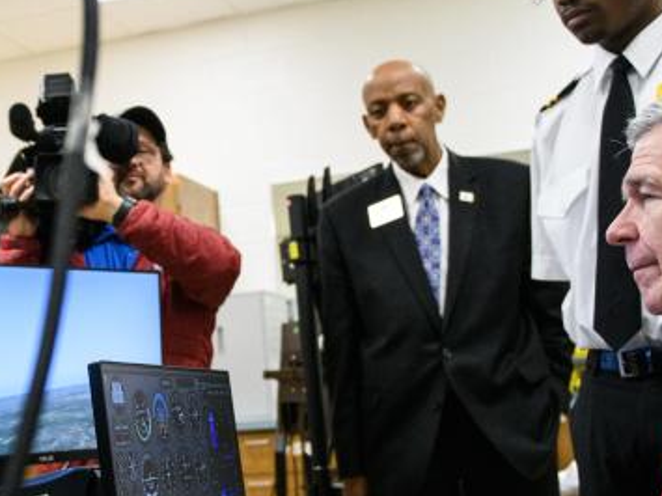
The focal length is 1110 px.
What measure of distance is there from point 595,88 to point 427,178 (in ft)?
2.27

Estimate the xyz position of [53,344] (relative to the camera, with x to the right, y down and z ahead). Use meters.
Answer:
(-0.11, 0.04, 0.44)

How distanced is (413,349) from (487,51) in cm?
343

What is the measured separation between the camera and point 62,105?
166 cm

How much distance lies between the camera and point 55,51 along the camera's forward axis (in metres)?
6.24

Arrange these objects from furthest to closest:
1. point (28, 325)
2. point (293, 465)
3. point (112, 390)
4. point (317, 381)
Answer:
1. point (293, 465)
2. point (317, 381)
3. point (28, 325)
4. point (112, 390)

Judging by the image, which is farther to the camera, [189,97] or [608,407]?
[189,97]

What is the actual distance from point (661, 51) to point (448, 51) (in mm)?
3689

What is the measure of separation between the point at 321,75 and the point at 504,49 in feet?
2.99

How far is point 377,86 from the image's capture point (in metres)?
2.90

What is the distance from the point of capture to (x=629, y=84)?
2.24 m

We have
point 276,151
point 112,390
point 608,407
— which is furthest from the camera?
point 276,151

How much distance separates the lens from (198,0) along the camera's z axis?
579 centimetres

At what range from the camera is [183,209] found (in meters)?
5.27

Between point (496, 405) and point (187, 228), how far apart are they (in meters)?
0.86

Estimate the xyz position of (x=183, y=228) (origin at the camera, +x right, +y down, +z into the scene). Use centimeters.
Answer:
(-28, -4, 211)

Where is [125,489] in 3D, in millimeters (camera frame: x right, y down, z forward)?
(-189, 225, 1013)

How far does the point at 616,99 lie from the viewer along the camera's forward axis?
87.8 inches

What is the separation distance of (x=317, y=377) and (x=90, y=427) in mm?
972

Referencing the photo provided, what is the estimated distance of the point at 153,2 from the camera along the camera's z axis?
572 centimetres

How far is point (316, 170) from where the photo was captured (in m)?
5.89

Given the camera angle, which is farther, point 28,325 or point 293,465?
point 293,465

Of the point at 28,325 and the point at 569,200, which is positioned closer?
the point at 28,325
